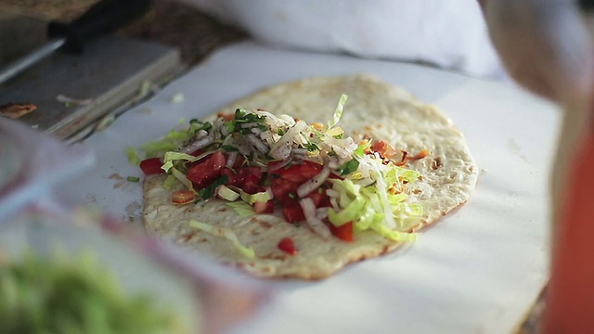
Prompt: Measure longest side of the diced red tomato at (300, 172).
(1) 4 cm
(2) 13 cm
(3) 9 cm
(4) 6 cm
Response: 1

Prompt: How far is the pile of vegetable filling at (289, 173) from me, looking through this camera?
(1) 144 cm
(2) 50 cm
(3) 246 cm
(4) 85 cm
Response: 4

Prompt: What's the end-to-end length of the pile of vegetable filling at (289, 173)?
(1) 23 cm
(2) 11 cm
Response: 1

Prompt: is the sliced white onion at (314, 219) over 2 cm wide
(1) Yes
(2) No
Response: 2

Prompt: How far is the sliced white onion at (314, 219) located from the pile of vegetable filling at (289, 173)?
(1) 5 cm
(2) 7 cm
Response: 1

